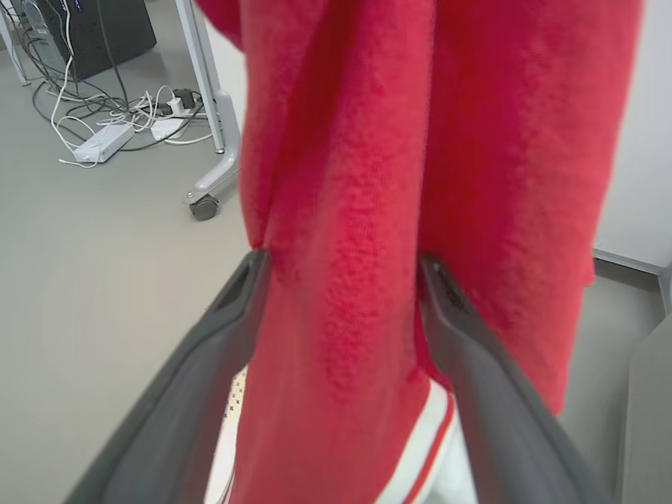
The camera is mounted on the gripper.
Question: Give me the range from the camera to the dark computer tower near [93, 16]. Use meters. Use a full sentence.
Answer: Along the camera's viewing axis, the dark computer tower near [93, 16] is 1.522m out.

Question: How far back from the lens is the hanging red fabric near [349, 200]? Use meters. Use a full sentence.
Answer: The range from the camera to the hanging red fabric near [349, 200] is 0.088m.

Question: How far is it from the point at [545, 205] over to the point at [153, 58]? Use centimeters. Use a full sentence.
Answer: The vector from the point at [545, 205] to the point at [153, 58] has a length of 219.6cm.

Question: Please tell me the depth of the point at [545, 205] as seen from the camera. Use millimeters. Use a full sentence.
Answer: In camera coordinates, the point at [545, 205] has a depth of 85mm.

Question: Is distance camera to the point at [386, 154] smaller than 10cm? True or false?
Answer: true

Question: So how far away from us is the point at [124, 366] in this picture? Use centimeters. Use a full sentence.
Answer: From where the picture was taken, the point at [124, 366] is about 61.8cm away.

